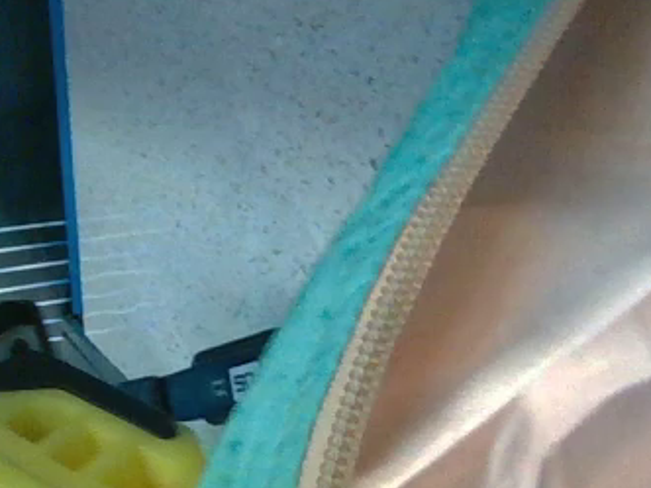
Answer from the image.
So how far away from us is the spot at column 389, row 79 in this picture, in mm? 268 mm
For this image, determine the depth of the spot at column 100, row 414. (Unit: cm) 13.0 cm
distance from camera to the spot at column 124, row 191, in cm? 50.4 cm
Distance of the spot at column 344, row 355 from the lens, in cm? 9.8 cm
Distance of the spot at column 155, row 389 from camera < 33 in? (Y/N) Y
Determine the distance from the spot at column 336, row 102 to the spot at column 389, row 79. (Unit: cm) 3.2 cm
